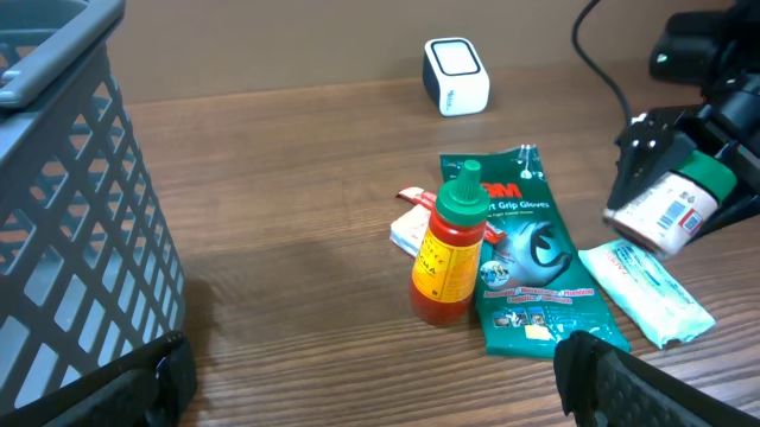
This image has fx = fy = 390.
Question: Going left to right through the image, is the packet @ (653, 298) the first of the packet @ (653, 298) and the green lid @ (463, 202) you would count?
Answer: no

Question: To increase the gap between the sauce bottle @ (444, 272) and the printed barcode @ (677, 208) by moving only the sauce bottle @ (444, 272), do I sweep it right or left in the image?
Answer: left

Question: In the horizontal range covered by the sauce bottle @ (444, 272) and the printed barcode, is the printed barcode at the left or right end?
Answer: right

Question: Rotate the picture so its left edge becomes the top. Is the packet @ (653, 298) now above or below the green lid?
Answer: below

